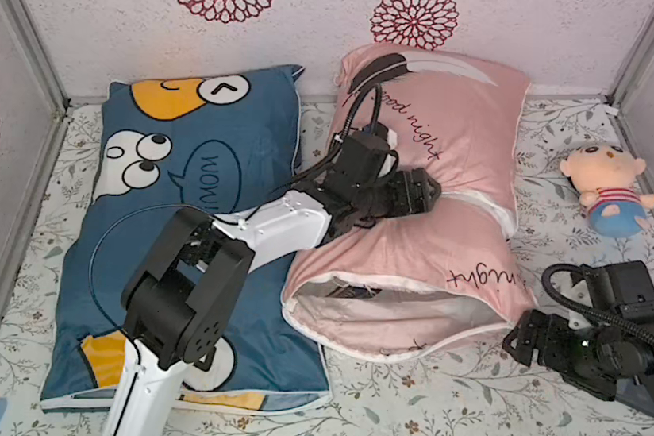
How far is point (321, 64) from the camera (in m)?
1.218
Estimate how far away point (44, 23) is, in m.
1.131
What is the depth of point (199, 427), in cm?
83.2
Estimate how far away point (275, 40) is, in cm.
117.3
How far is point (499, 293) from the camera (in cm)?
78.9
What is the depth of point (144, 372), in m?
0.583
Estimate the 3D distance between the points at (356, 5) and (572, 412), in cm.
76.5
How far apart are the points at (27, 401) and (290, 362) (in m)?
0.383
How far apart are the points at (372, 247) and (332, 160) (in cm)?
16.6
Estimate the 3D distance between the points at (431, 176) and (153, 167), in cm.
47.6
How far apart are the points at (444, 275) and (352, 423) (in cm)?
24.7
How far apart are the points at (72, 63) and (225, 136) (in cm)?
40.2
